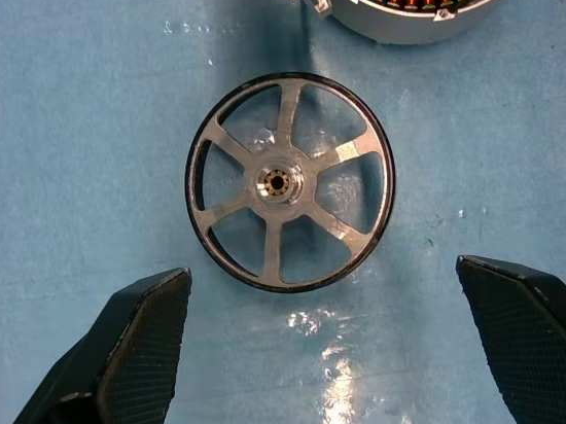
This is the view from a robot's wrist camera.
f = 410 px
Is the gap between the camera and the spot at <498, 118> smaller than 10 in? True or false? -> true
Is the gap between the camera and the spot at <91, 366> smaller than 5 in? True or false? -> true
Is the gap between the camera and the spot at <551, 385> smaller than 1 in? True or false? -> false
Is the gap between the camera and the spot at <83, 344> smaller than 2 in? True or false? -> false
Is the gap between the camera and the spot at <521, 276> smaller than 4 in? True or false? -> true
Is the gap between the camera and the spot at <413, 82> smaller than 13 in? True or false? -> true
